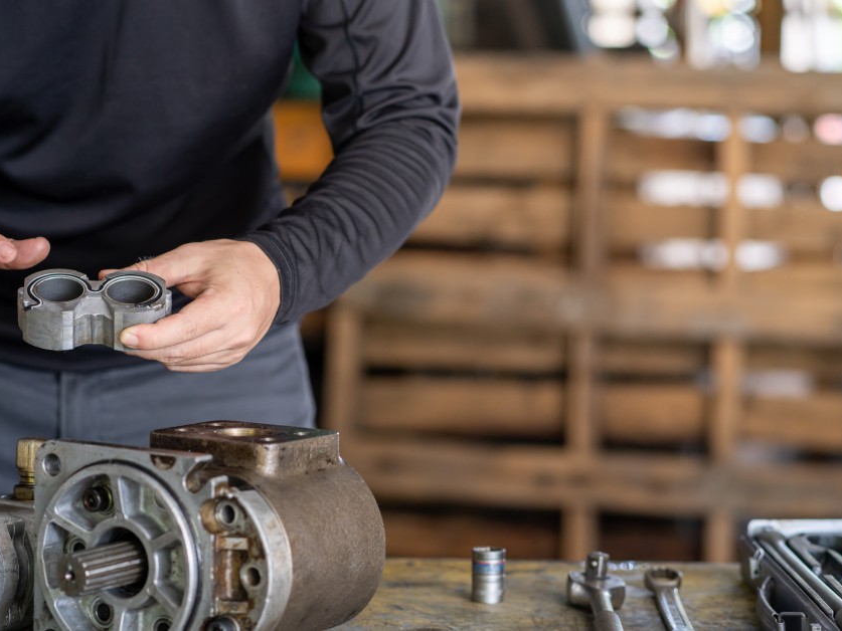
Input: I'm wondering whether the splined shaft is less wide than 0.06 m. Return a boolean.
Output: true
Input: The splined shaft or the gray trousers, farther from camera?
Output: the gray trousers
